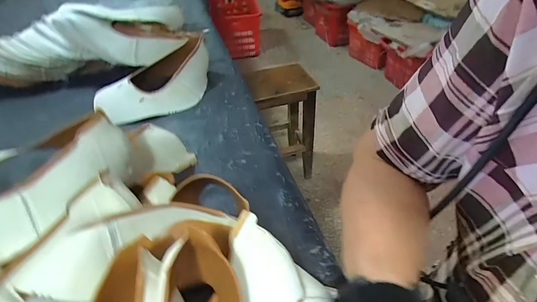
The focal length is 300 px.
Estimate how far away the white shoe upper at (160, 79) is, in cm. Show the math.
Opposite edges: (95, 111), (206, 47)
Real size ≈ 22.8 cm
Apparent size = sqrt((206 - 95)^2 + (111 - 47)^2) = 128 px
Distance from the camera = focal length * real size / apparent size = 300 * 22.8 / 128 = 53.4 cm
